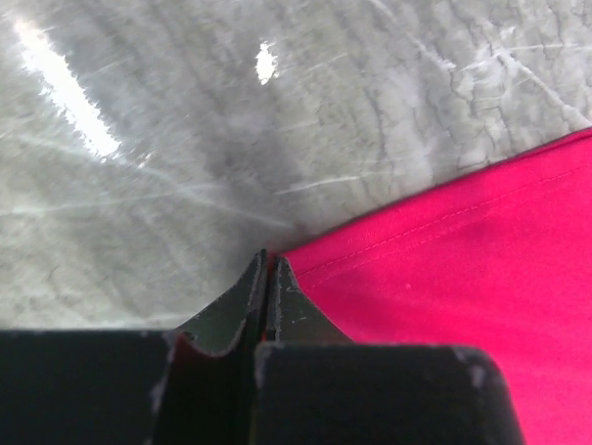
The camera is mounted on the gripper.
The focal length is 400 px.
Can you tell me whether the table seen at (77,102) or point (407,273) is closer to the camera? Reply in plain English.
Going with the table seen at (77,102).
What's the range from the camera to point (88,42)? Roughly is fine. Reply in plain English.
Estimated at 5 inches.
If I'm looking through this camera, how far away is point (165,171)? Roughly is fine. Reply in plain English.
Approximately 5 inches.
Give me the range from the camera to point (128,212). Roughly is fine. Reply in plain English.
Roughly 5 inches from the viewpoint.
How far is point (350,273) from where the picture was taken? Roughly is fine. Reply in plain English.
About 7 inches from the camera.
